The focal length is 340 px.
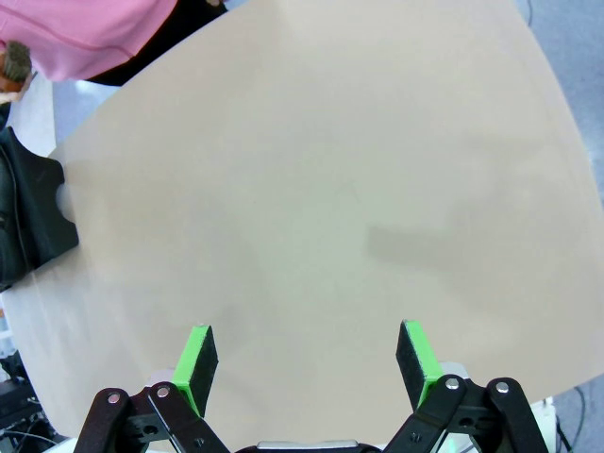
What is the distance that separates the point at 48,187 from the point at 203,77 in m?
0.334

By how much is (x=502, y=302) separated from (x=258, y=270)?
280 mm

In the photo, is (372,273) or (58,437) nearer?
(372,273)

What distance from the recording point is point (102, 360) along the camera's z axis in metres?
0.516

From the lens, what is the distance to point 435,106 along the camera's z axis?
32.3cm

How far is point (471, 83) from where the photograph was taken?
0.308 meters

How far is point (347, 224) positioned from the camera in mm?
363

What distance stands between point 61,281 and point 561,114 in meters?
0.811

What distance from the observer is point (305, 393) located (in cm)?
39.6

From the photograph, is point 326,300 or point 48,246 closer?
point 326,300

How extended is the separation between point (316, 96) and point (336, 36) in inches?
3.10

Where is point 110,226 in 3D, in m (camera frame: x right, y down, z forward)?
(-0.297, -0.010, 0.475)

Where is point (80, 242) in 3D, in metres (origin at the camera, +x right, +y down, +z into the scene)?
(-0.381, 0.014, 0.504)

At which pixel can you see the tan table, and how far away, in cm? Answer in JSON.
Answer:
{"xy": [358, 171], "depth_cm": 35.5}

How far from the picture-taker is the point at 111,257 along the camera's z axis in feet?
1.575

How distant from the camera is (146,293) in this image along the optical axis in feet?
1.512

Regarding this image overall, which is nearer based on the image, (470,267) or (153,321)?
(470,267)

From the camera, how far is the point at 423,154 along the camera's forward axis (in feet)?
1.091
